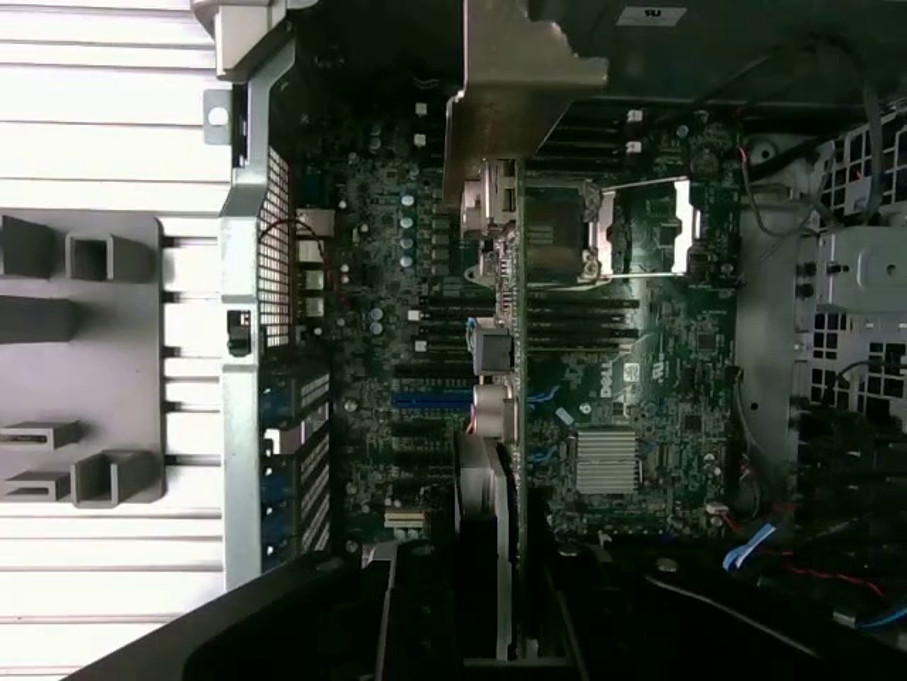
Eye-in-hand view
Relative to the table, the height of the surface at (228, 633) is 33 cm.
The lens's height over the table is 41 cm.
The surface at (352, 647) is 31 cm above the table.
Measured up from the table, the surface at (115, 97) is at 0 cm.
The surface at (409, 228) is 2 cm above the table.
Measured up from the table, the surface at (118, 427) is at 0 cm.
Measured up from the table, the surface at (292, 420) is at 12 cm.
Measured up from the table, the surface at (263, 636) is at 32 cm.
